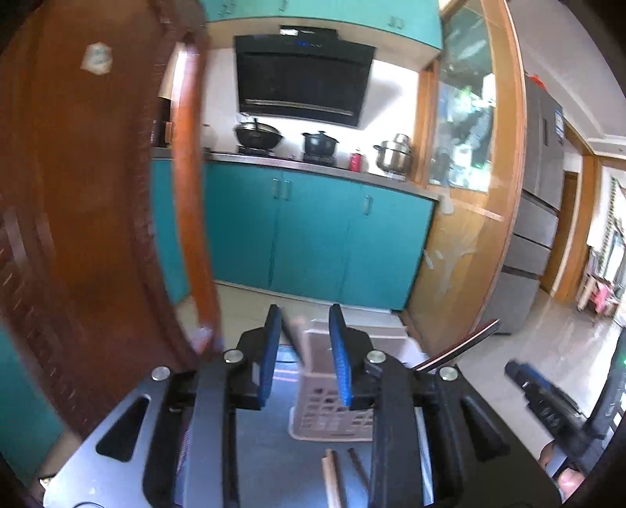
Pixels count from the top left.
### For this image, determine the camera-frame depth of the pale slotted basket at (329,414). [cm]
24 centimeters.

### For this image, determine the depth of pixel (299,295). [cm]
144 centimeters.

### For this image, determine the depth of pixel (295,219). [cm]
129 centimeters.

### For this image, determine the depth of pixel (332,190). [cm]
123 centimeters.

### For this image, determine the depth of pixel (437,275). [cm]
111 centimeters.

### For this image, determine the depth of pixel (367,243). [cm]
130 centimeters.

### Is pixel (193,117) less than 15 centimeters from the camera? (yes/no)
No.

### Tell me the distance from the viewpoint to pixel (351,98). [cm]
136 centimeters.

